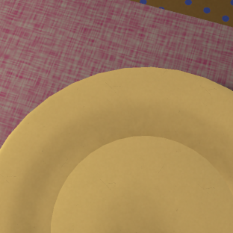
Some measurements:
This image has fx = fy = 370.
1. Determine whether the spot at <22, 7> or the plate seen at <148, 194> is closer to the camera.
the plate seen at <148, 194>
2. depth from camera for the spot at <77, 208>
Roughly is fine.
~0.23 meters
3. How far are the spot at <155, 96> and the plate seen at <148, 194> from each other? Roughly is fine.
~0.06 meters
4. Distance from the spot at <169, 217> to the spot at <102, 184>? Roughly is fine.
~0.05 meters
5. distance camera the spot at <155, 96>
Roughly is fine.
~0.24 meters
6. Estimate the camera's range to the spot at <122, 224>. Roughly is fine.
~0.23 meters
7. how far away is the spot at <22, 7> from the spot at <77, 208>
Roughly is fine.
~0.15 meters
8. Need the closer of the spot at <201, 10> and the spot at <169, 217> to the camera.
the spot at <169, 217>
